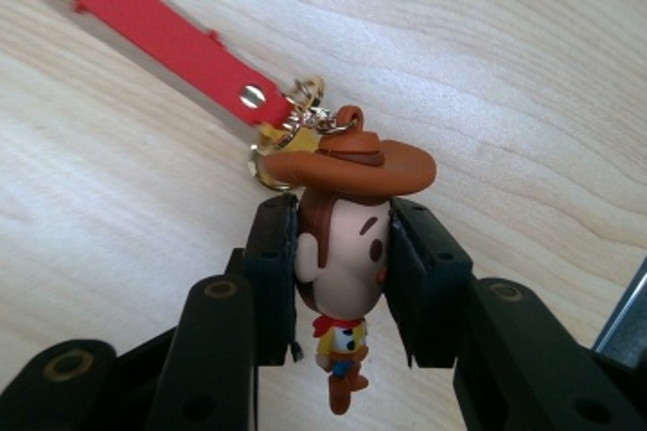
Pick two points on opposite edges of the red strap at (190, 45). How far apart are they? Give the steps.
Physical size: about 1.6 cm
Opposite edges: (174, 70), (200, 31)
Apparent size = sqrt((200 - 174)^2 + (70 - 31)^2) = 47 px
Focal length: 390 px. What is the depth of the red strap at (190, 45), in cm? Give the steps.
Distance from the camera = focal length * physical size / apparent size = 390 * 1.6 / 47 = 13.3 cm
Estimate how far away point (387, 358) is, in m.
0.160
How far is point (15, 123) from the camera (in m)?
0.138
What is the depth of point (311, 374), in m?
0.158
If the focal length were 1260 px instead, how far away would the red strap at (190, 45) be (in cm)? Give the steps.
Distance from the camera = focal length * physical size / apparent size = 1260 * 1.6 / 47 = 42.9 cm
